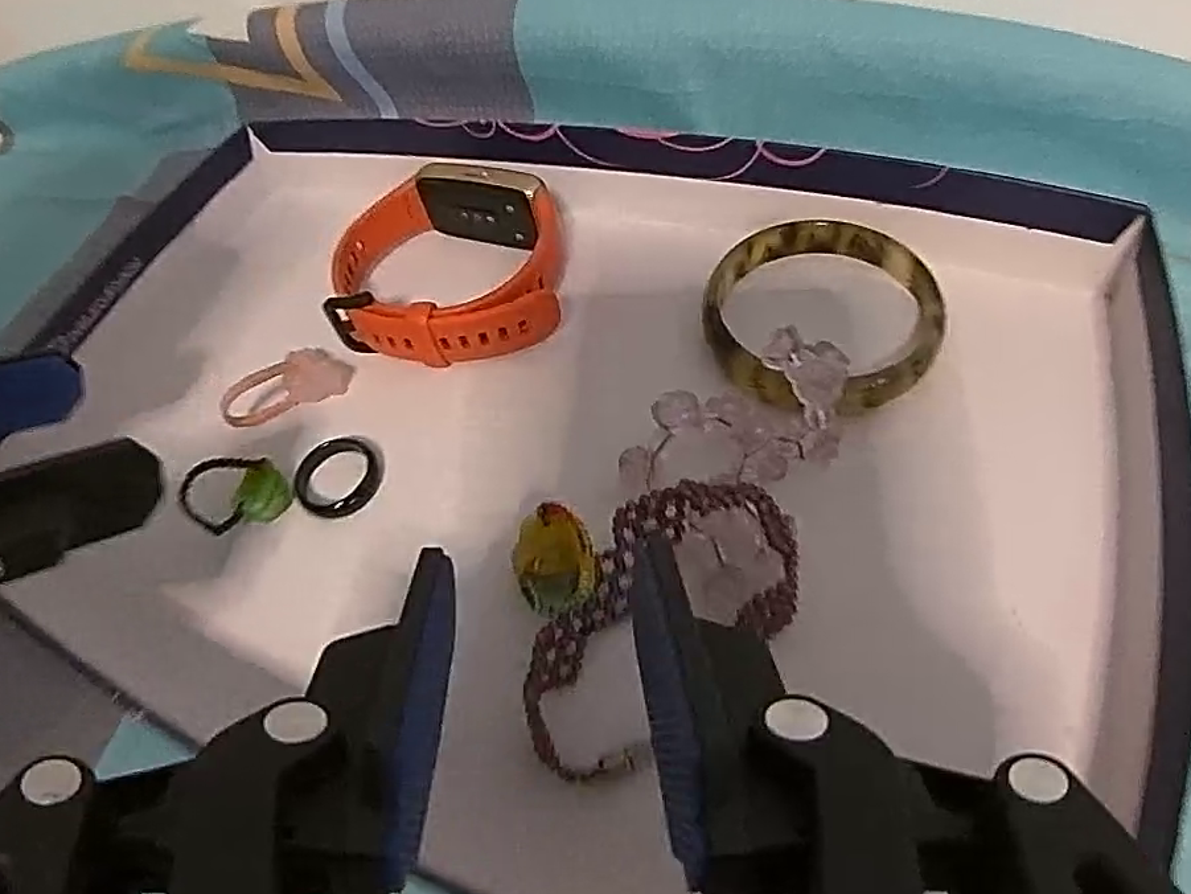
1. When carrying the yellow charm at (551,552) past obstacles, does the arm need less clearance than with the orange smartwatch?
yes
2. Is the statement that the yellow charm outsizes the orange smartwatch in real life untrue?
yes
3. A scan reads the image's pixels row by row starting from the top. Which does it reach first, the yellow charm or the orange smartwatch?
the orange smartwatch
